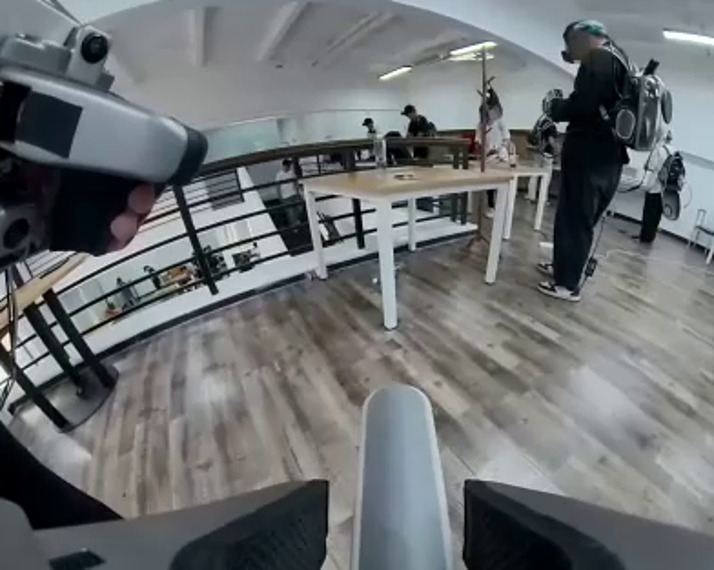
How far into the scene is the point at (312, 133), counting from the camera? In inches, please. It's 277.7 in away.
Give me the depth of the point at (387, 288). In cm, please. 145.4 cm, roughly.
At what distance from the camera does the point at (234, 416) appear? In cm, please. 110.2 cm.
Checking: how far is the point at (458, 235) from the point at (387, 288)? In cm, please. That's roughly 174.9 cm.
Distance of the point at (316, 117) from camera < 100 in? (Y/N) N
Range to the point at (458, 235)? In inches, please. It's about 112.0 in away.
